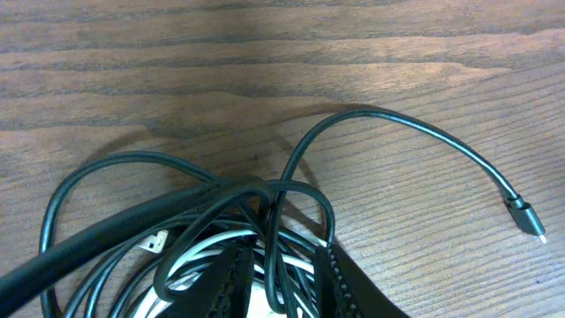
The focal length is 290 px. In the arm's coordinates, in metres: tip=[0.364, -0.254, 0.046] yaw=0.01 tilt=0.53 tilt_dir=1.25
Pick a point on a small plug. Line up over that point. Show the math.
Small plug: pixel (521, 208)
Going straight down, the gripper lands at: (267, 235)
Gap right in the image ≈ 0.154 m
Gap up in the image ≈ 0.008 m
Image right, in the arm's axes = (cos(yaw), sin(yaw)) = (cos(0.01), sin(0.01)) = (1.000, 0.010)
Image up, in the arm's axes = (-sin(yaw), cos(yaw)) = (-0.010, 1.000)
Move = gap right · image right + gap up · image up = 0.154 · (1.000, 0.010) + 0.008 · (-0.010, 1.000) = (0.154, 0.010) m
Target = tip + move = (0.364, -0.254) + (0.154, 0.010) = (0.518, -0.244) m
Length of the move = √(0.154² + 0.010²) = 0.154 m
Already lined up (within 0.02 m)? 0.154 ≥ 0.02, so no
